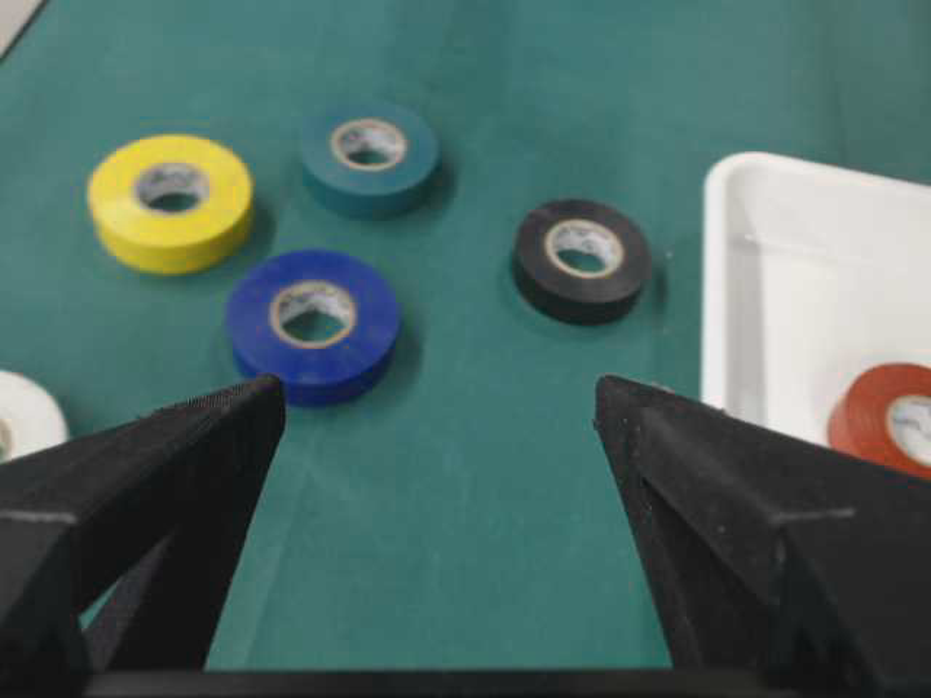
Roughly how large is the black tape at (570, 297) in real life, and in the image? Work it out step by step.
Physical span ~ 6.5 cm
Edges: (514, 261), (650, 261)
Span in the image = 650 - 514 = 136 px
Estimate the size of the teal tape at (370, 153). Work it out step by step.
Physical span ~ 6.7 cm
Edges: (303, 159), (438, 159)
Span in the image = 438 - 303 = 135 px
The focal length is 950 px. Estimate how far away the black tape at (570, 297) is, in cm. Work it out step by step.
Depth = focal length * physical span / span in the image = 950 * 6.5 / 136 = 45.4 cm
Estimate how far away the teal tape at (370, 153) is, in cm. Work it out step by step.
Depth = focal length * physical span / span in the image = 950 * 6.7 / 135 = 47.1 cm
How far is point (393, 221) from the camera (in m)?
0.468
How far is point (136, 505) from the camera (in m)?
0.099
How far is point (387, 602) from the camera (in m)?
0.355
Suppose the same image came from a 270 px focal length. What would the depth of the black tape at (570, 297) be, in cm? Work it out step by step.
Depth = focal length * physical span / span in the image = 270 * 6.5 / 136 = 12.9 cm
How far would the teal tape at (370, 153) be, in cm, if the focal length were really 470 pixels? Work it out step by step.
Depth = focal length * physical span / span in the image = 470 * 6.7 / 135 = 23.3 cm
